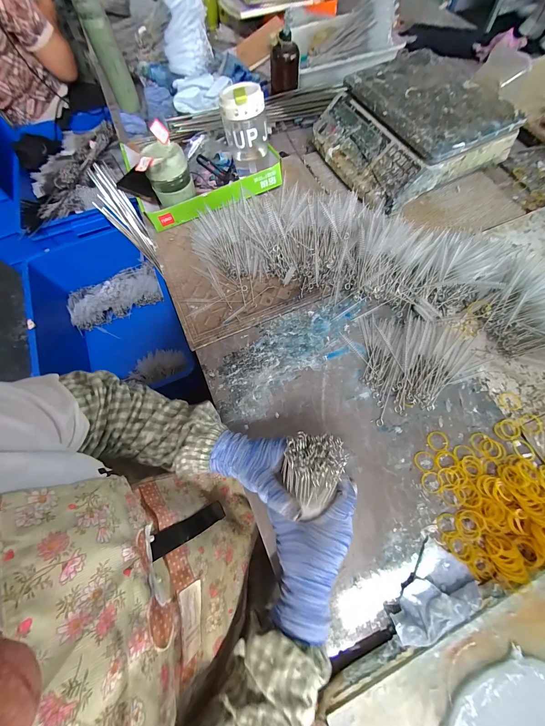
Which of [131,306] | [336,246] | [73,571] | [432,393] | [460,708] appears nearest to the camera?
[73,571]

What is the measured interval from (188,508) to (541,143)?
3.653 feet

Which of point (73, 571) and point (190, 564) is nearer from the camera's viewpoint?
point (73, 571)

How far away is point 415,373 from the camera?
1.432 ft

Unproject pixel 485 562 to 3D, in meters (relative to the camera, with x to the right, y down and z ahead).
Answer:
(0.277, 0.260, 0.359)

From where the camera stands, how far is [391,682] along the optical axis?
301mm

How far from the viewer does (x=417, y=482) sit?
40.0 cm

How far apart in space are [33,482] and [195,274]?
1.447 feet

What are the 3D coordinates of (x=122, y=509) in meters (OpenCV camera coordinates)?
(-0.143, 0.140, 0.264)

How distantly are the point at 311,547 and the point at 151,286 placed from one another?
1065mm

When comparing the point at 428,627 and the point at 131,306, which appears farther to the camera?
the point at 131,306

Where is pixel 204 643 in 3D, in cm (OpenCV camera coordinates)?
(-7.7, 31.9, 31.3)

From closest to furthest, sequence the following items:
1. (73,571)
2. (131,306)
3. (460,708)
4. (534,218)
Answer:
(73,571), (460,708), (534,218), (131,306)

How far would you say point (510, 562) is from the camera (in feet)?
1.12

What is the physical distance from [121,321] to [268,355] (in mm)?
906

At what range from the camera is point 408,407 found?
44.0 cm

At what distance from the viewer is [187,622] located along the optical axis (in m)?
0.29

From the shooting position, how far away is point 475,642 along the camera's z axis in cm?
31.3

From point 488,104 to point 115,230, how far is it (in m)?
1.08

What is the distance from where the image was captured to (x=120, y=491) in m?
0.28

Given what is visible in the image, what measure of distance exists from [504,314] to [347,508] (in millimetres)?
422

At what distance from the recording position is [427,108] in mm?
542

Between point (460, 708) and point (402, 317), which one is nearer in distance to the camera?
point (460, 708)
